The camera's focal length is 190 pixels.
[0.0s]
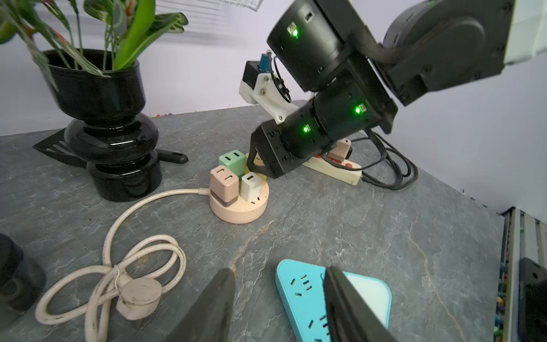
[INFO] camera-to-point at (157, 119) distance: 491 millimetres
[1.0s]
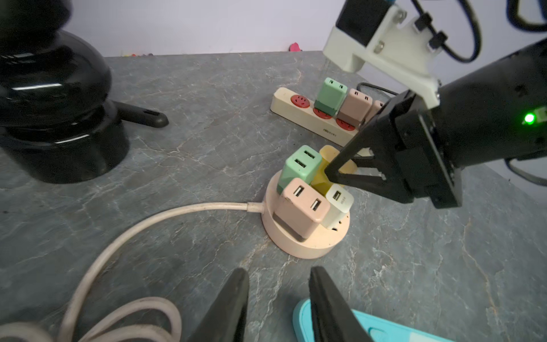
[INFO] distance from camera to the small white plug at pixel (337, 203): 178 millimetres
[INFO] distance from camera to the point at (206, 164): 253 millimetres
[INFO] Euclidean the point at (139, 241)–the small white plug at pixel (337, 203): 187 millimetres
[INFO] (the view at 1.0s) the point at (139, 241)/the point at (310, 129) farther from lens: the point at (310, 129)
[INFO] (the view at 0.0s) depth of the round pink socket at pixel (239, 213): 294 millimetres
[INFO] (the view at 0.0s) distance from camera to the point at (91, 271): 207 millimetres
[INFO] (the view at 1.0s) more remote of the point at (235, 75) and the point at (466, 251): the point at (235, 75)
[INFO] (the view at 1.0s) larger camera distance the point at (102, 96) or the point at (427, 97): the point at (102, 96)
